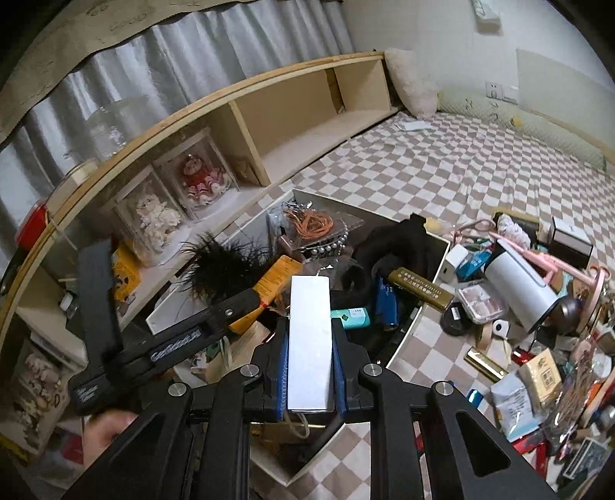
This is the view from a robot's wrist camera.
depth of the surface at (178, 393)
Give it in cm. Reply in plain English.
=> Around 6 centimeters.
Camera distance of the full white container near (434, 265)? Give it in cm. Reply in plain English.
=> Approximately 24 centimeters.
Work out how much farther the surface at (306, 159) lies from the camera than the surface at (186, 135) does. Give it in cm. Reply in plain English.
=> About 21 centimeters further away.
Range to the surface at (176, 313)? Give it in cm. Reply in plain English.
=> Somewhere near 29 centimeters.
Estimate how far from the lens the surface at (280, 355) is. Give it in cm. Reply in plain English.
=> Somewhere near 9 centimeters.
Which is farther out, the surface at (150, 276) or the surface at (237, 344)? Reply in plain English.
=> The surface at (150, 276) is deeper.
